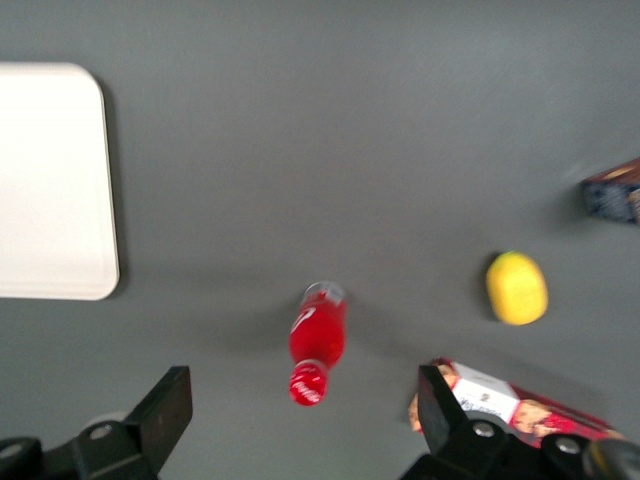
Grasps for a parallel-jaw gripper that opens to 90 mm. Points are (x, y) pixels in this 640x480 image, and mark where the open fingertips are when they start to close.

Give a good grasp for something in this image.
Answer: [[285, 341], [339, 390]]

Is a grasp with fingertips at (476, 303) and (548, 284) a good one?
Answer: Yes

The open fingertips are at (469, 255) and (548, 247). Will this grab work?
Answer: No

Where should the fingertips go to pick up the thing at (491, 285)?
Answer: [[500, 322], [527, 249]]

